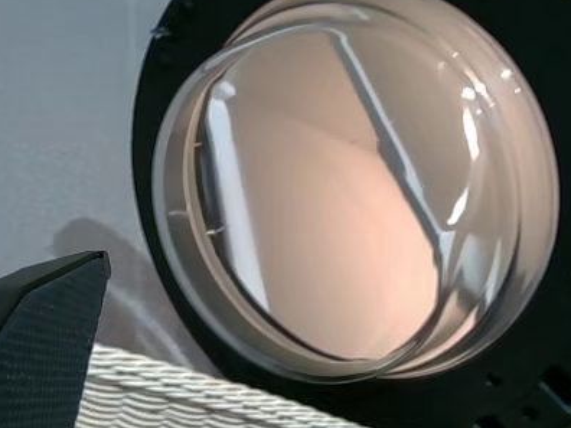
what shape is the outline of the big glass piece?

round

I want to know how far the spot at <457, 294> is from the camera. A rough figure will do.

Estimated at 0.34 metres.

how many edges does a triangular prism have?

9

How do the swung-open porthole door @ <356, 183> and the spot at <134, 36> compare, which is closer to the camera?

That would be the swung-open porthole door @ <356, 183>.

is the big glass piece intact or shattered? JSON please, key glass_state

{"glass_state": "intact"}

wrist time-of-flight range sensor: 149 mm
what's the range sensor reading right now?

149 mm

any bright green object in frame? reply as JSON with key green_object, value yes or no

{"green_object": "no"}

